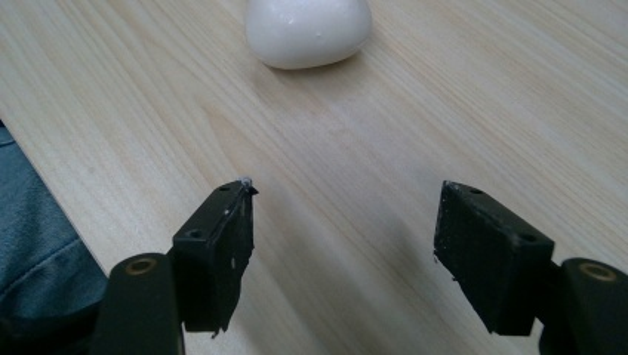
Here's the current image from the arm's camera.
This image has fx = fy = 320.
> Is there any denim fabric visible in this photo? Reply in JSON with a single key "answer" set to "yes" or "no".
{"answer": "yes"}
> More than 30 centimetres between the camera and the point at <310, 30>?
No
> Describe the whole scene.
The view looks down on a light wood-grain tabletop, with the two black fingers of a gripper spread apart in the foreground. A glossy, rounded white object sits on the table beyond them, cut off by the top of the frame. Some blue denim, probably someone's trousers, shows past the table's edge on the left.
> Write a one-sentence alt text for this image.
A black two-fingered gripper is open above a pale wood-grain table with a smooth, glossy white object on it.
